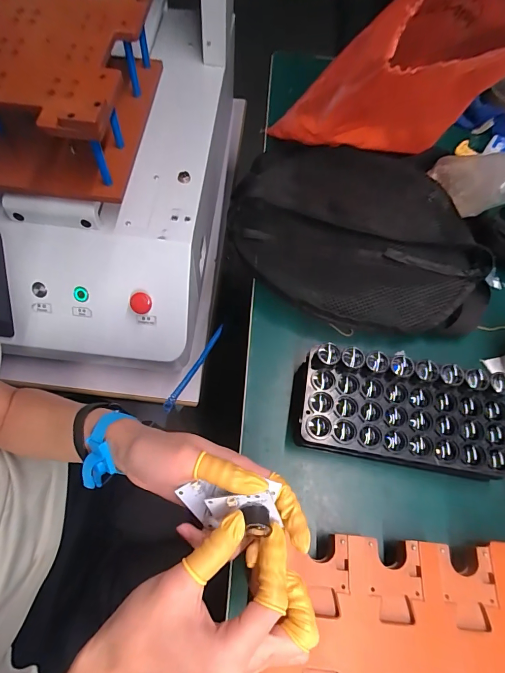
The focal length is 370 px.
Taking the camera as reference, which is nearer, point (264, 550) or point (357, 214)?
point (264, 550)

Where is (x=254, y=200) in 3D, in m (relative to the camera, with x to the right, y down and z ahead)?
(-0.001, -0.160, 0.471)

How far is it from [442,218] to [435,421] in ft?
0.77

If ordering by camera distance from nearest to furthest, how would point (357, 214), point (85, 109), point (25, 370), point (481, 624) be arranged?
point (481, 624)
point (85, 109)
point (357, 214)
point (25, 370)

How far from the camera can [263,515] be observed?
0.789 feet

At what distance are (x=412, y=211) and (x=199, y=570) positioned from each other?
0.42 meters

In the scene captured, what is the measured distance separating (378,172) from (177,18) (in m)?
0.51

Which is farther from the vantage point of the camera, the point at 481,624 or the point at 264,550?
the point at 481,624

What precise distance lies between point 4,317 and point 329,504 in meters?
0.50

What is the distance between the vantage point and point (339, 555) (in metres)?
0.30

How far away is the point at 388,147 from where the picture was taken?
500 mm

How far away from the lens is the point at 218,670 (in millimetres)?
184

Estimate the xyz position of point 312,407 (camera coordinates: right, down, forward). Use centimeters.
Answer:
(5.5, 7.0, 34.9)

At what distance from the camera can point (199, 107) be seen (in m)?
0.73

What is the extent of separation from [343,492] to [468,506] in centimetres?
12.2

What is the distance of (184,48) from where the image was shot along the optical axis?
2.330 ft

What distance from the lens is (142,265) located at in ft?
1.64

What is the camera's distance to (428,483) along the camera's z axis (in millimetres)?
363

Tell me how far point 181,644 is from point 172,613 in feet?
0.05

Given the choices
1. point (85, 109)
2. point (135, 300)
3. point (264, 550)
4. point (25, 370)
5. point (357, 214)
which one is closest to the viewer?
point (264, 550)

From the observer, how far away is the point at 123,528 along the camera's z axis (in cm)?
44.8

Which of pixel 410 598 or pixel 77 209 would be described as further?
pixel 77 209

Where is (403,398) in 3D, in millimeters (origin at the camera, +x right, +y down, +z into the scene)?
(145, 63, 365)
